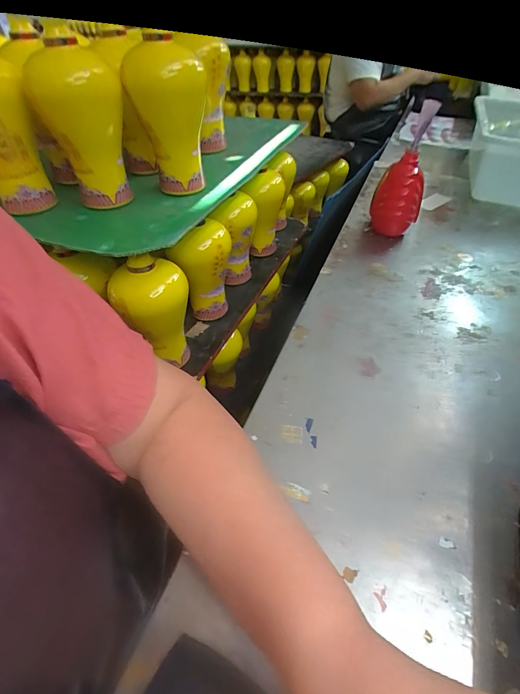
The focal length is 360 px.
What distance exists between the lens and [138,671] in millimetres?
270

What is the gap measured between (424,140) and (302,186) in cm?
34.0

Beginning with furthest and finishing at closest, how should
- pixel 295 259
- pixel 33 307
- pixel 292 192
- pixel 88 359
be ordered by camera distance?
pixel 295 259 → pixel 292 192 → pixel 88 359 → pixel 33 307

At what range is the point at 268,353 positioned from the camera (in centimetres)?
106.6

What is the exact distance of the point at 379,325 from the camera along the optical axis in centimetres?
55.4

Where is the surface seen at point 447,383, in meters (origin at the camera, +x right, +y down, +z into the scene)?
(0.249, 0.048, 0.476)

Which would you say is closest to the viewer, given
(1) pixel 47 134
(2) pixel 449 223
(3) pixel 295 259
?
(1) pixel 47 134

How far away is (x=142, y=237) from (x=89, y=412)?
0.28m

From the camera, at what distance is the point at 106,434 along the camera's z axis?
251 mm

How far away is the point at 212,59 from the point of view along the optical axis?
0.52m

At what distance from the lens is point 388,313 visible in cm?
57.1

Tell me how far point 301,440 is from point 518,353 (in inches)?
13.72

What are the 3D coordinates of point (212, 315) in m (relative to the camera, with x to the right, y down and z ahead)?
(-0.087, -0.058, 0.657)

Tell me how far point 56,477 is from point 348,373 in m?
0.36

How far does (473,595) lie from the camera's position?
12.25 inches

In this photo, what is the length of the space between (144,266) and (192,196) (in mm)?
154

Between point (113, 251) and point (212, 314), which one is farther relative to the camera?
point (212, 314)

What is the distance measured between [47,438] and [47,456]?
1.0 centimetres

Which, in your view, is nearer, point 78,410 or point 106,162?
point 78,410

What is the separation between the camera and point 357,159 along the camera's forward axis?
108.5 centimetres

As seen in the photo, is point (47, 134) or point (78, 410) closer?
point (78, 410)

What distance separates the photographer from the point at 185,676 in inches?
9.35

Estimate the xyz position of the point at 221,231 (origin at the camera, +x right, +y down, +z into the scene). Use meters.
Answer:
(-0.061, -0.182, 0.562)
